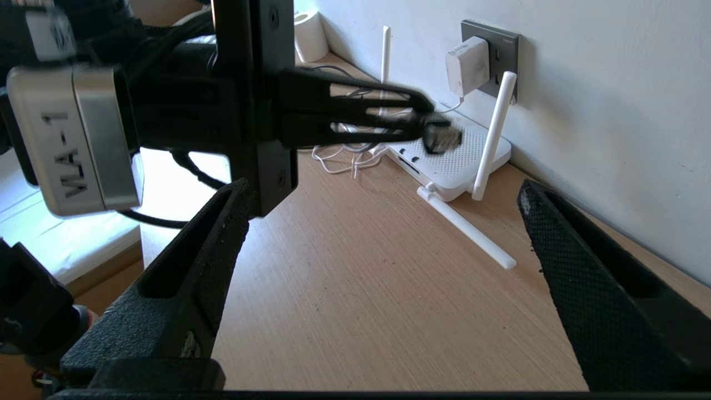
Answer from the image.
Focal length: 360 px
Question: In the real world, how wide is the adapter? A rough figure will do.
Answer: 0.05 metres

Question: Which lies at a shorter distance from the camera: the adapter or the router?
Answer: The adapter

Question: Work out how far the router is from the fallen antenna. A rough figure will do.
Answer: 0.11 metres

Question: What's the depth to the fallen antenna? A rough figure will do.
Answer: 0.44 metres

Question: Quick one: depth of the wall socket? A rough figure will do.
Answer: 0.41 metres

